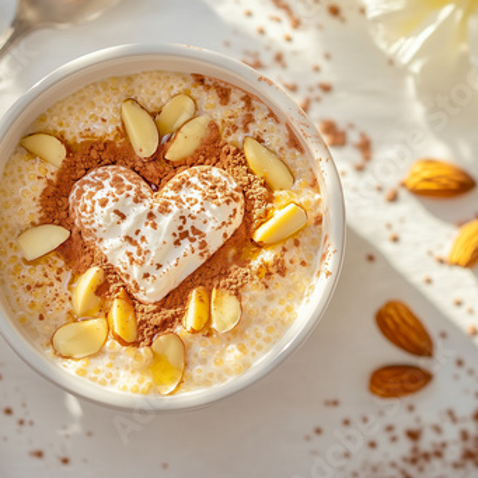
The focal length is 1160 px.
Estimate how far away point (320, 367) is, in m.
0.41
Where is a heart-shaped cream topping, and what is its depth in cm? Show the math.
Position in the image: (156, 223)
Opposite edges: (77, 224), (241, 219)
Size in pixels = √((241 - 77)² + (224 - 219)²) = 164 px
Real size ≈ 5.2 cm
Depth = focal length × real size / size in pixels = 1160 × 5.2 / 164 = 36.8 cm
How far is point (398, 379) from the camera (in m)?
0.40
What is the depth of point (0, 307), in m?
0.37
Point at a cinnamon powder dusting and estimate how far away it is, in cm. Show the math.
Position in the image: (157, 177)
Opposite edges: (39, 196), (283, 253)
Size in pixels = √((283 - 39)² + (253 - 196)²) = 251 px
Real size ≈ 8.1 cm
Depth = focal length × real size / size in pixels = 1160 × 8.1 / 251 = 37.4 cm
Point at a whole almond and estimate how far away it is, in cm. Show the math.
Position in the image: (438, 178)
Opposite edges: (407, 175), (474, 182)
Size in pixels = √((474 - 407)² + (182 - 175)²) = 67 px
Real size ≈ 2.4 cm
Depth = focal length × real size / size in pixels = 1160 × 2.4 / 67 = 41.6 cm
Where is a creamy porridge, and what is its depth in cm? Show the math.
Position in the image: (159, 231)
Opposite edges: (2, 285), (316, 178)
Size in pixels = √((316 - 2)² + (285 - 178)²) = 332 px
Real size ≈ 10.7 cm
Depth = focal length × real size / size in pixels = 1160 × 10.7 / 332 = 37.4 cm
